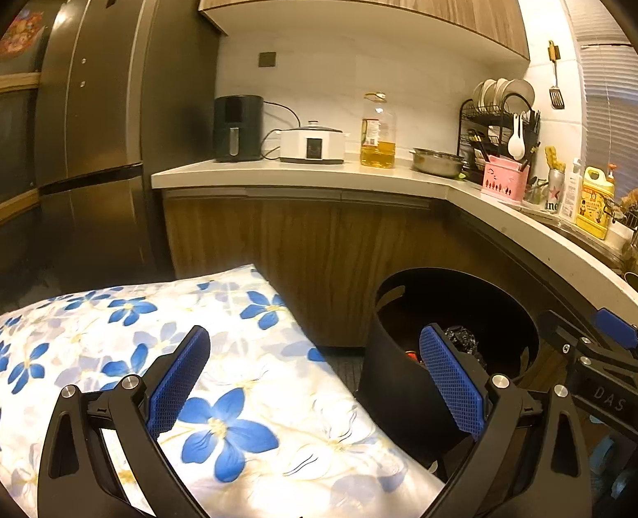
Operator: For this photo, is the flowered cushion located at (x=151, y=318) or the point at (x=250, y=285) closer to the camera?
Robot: Pretty sure it's the flowered cushion located at (x=151, y=318).
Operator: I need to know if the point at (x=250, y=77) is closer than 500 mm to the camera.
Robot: no
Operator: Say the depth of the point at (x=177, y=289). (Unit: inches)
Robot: Approximately 16.9 in.
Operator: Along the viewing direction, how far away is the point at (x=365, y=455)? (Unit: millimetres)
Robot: Somewhere near 183 mm.
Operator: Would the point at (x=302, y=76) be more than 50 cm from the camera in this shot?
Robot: yes
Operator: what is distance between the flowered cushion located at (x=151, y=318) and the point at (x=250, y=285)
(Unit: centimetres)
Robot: roughly 19.1 cm
